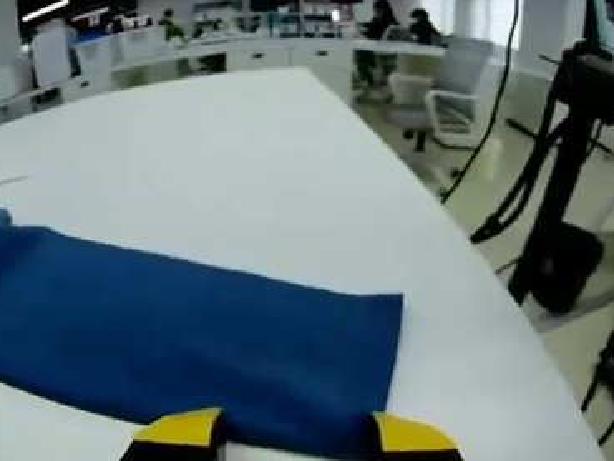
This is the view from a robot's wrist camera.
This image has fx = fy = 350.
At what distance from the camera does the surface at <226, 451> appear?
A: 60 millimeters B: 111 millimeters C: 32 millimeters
B
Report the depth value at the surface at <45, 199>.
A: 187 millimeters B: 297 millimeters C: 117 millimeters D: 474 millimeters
B
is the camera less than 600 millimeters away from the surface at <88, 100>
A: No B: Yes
A
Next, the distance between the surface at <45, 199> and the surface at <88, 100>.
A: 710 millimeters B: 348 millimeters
A
